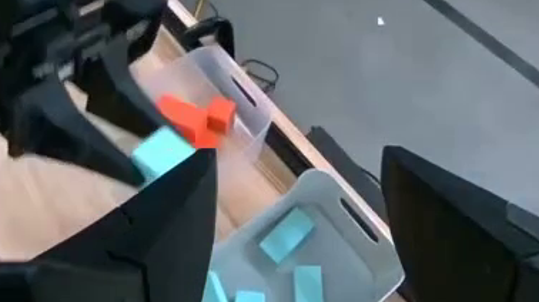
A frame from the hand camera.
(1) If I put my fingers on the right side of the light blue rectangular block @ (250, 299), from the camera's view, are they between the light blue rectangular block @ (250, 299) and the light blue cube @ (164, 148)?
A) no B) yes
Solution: A
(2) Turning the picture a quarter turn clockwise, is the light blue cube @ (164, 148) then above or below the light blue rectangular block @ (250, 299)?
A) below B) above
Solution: B
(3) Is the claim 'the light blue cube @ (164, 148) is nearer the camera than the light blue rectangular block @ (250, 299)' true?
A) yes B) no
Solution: A
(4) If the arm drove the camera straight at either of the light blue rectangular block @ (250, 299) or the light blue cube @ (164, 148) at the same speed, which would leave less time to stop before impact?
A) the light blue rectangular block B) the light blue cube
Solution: B
